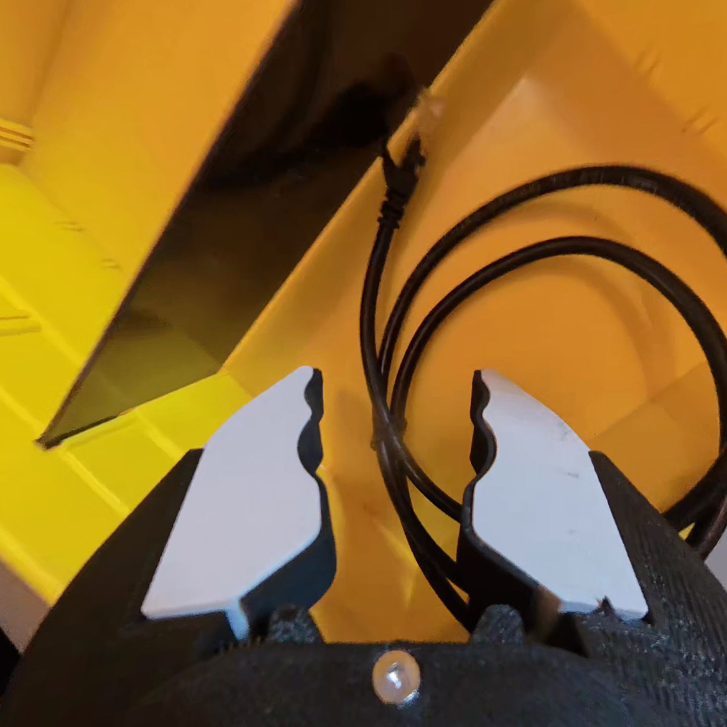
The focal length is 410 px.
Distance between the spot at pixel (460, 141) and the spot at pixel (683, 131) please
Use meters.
Around 0.068 meters.
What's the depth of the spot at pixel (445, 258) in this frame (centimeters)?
It's about 15.4 centimeters away.
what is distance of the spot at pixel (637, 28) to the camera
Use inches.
The camera is 4.5 inches from the spot at pixel (637, 28).
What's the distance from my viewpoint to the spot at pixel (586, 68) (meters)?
Around 0.128 meters.
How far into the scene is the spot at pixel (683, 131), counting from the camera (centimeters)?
I'd estimate 12.2 centimeters.
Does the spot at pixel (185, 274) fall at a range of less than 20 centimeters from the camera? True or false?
True
